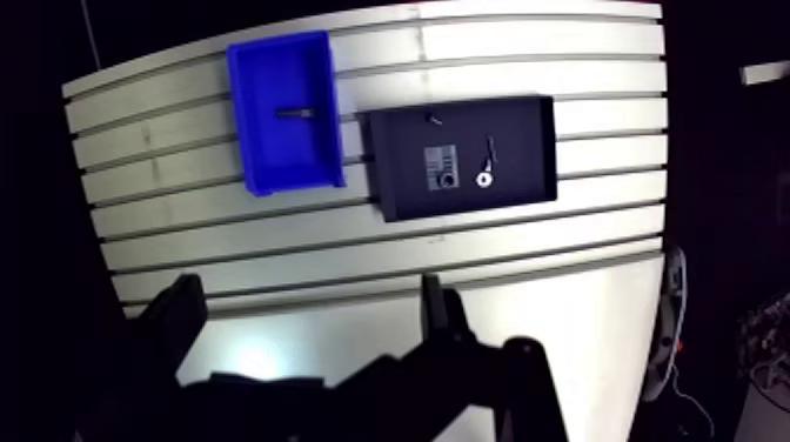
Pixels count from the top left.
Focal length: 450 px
In reality, the black tray is 13.0 cm wide.
From the lens, the black tray is about 50.4 cm away.
From the look of it, the blue bin is 47.5 cm from the camera.
